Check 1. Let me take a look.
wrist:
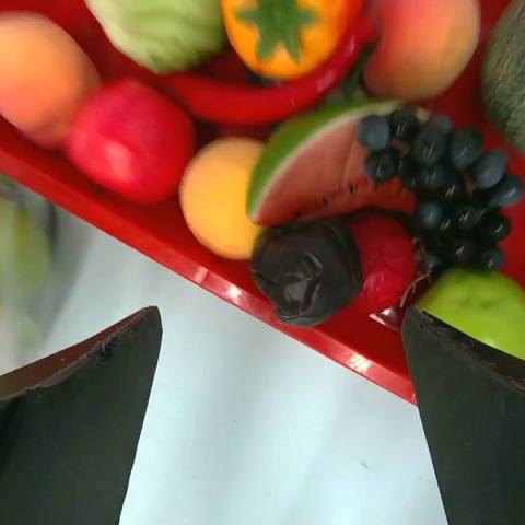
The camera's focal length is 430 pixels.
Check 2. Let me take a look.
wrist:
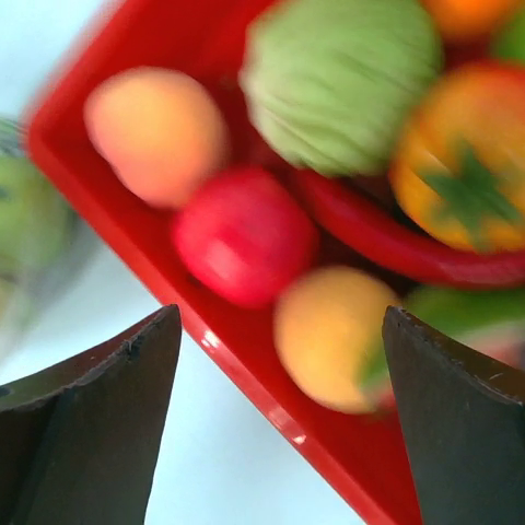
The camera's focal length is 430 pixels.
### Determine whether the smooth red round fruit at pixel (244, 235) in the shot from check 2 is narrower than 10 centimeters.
Yes

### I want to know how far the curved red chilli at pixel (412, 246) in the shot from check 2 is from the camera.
21.2 centimeters

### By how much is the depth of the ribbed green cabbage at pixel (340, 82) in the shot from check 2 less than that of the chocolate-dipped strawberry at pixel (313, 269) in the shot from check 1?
2.8 centimeters

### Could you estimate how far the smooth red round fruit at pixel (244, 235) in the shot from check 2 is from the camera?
21.9 centimeters

